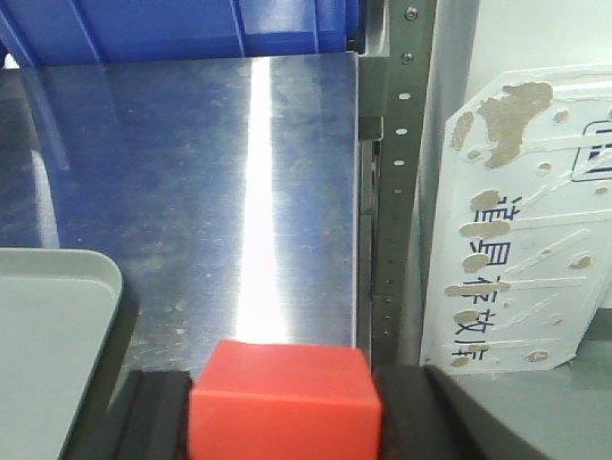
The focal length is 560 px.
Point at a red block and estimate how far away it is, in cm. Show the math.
Pixel: (286, 416)
Edge pixels: (189, 444), (378, 444)
Size in pixels = 378 - 189 = 189 px
Physical size: about 3.3 cm
Depth = focal length * physical size / size in pixels = 560 * 3.3 / 189 = 9.8 cm
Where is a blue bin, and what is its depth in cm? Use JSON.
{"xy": [46, 33], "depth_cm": 51.0}
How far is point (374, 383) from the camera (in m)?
0.109
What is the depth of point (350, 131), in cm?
42.3
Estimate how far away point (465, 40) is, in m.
0.733
